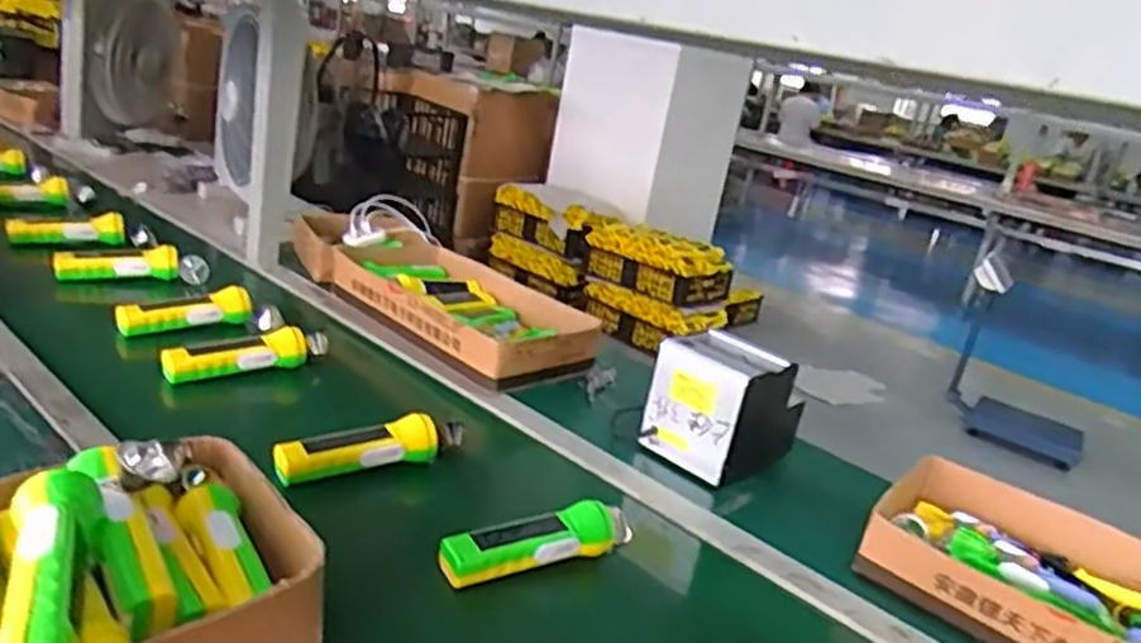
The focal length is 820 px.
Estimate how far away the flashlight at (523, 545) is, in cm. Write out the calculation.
Endpoints: (440, 568), (626, 519)
Physical size ≈ 18.2 cm
Size in the image = √((626 − 440)² + (568 − 519)²) = 192 px
Depth = focal length × physical size ÷ size in the image = 820 × 18.2 ÷ 192 = 77.7 cm
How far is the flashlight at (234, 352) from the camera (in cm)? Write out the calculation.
Endpoints: (162, 371), (307, 343)
Physical size ≈ 18.4 cm
Size in the image = √((307 − 162)² + (371 − 343)²) = 148 px
Depth = focal length × physical size ÷ size in the image = 820 × 18.4 ÷ 148 = 101.9 cm
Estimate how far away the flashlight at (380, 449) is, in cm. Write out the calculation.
Endpoints: (273, 463), (464, 430)
Physical size ≈ 20.7 cm
Size in the image = √((464 − 273)² + (463 − 430)²) = 194 px
Depth = focal length × physical size ÷ size in the image = 820 × 20.7 ÷ 194 = 87.5 cm
